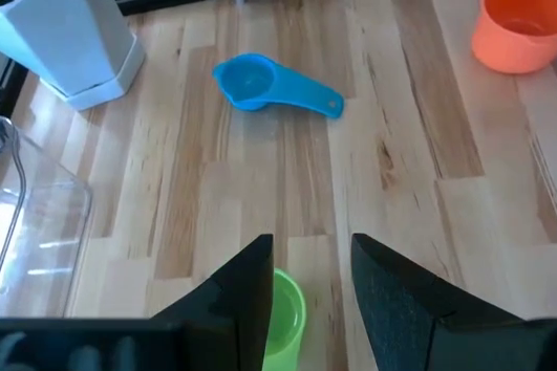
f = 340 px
Vertical direction of the green cup at (286, 321) from the blue measuring cup at (258, 83) in the frame: down
Direction to move the gripper sideways, toward the blue measuring cup at (258, 83): left.
